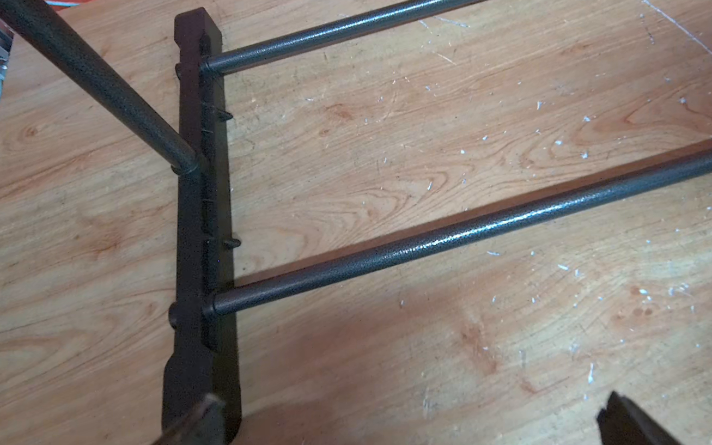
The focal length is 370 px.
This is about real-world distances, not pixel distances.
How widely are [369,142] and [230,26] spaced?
7.55 inches

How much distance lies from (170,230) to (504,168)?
0.233 m

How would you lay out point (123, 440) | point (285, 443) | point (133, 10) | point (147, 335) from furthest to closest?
point (133, 10)
point (147, 335)
point (123, 440)
point (285, 443)

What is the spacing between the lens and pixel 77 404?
23.6cm

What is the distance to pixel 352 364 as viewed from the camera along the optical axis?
0.208 metres

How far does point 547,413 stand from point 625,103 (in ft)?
0.648

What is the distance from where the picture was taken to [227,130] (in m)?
0.300

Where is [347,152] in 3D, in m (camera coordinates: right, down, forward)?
(-0.004, -0.048, 0.267)

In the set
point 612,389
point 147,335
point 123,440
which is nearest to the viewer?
point 612,389

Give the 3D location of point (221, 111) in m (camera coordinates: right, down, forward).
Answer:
(-0.102, -0.081, 0.296)

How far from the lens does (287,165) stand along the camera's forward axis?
10.78 inches

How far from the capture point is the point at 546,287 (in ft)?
0.654

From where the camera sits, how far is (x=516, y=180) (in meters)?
0.229

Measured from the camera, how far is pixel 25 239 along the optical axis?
297mm

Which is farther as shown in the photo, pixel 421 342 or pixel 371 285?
pixel 371 285

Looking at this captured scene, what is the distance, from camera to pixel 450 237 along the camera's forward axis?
0.209 metres

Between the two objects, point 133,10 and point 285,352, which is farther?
point 133,10

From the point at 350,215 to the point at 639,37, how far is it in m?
0.250

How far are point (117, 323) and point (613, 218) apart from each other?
1.027 ft

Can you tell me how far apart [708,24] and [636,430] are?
0.320 metres

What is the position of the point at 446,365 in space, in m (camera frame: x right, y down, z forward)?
(0.050, 0.072, 0.196)

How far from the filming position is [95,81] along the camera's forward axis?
0.188 metres
